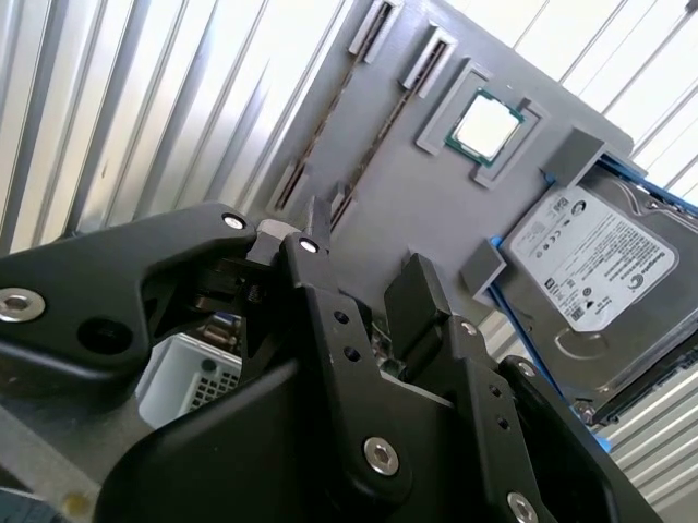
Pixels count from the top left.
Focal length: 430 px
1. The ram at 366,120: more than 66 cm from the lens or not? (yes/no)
no
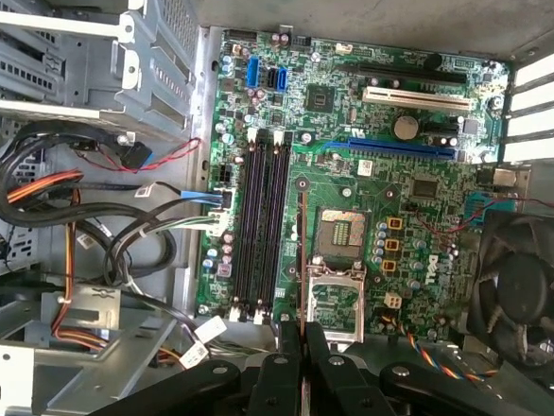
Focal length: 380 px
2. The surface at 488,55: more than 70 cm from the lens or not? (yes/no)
no
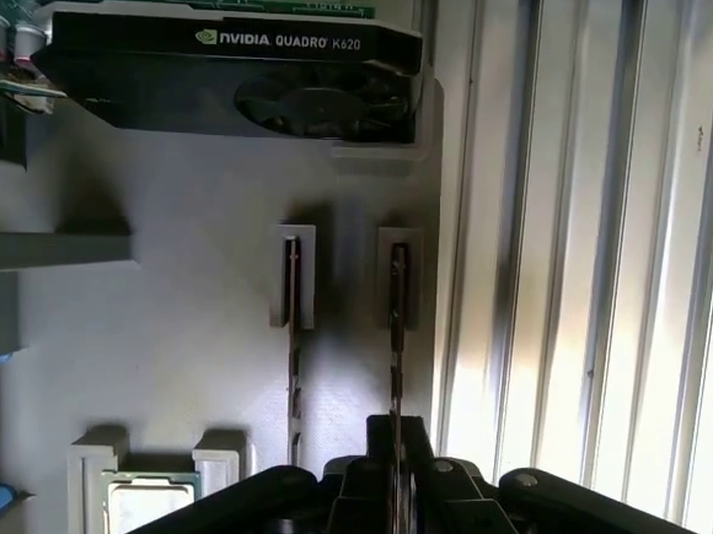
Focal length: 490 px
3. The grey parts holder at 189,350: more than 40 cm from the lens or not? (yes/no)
no
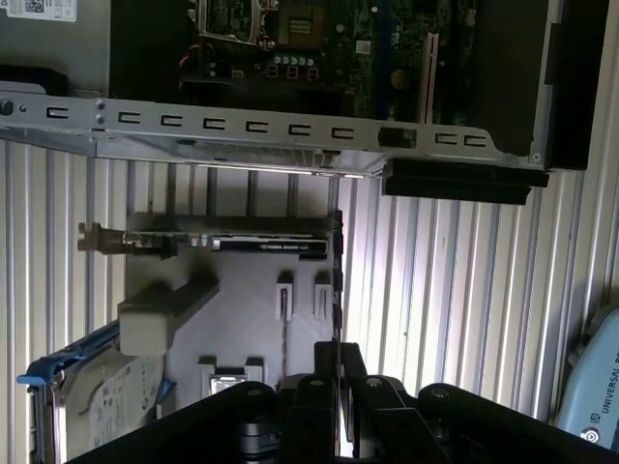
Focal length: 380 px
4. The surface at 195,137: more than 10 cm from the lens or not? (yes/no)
yes
